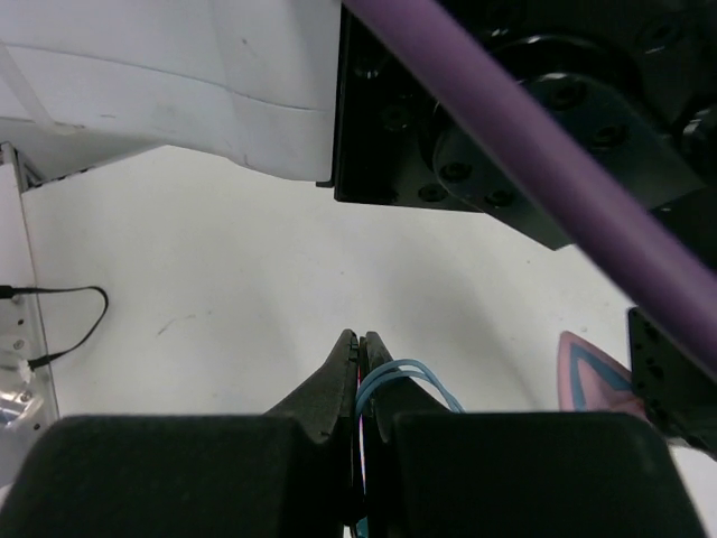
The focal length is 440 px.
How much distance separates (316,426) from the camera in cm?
7.4

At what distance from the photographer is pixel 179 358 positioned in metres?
0.465

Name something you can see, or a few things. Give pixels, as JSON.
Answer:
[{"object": "thick purple robot cable", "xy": [538, 167]}, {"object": "teal-blue cable", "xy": [406, 374]}, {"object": "thin black wire", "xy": [106, 300]}]

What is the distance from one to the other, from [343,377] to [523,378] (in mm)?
408

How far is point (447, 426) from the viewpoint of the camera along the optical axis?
34 millimetres

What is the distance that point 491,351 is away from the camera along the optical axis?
47.1 centimetres

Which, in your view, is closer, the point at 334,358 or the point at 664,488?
the point at 664,488

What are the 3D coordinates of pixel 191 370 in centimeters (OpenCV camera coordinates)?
(-17.4, 10.2, 46.0)

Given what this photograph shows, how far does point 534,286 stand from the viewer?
50.6 cm

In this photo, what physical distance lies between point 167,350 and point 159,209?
185 millimetres

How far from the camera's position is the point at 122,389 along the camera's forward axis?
0.451 metres

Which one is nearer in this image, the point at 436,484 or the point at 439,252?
the point at 436,484

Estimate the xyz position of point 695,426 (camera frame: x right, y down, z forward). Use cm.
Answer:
(12.9, 5.9, 16.5)

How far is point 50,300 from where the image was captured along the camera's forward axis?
49.3 centimetres

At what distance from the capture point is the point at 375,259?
51.9 cm

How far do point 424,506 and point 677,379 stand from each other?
0.189 m

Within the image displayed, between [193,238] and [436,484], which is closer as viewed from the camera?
[436,484]

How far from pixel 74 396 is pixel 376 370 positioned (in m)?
0.463
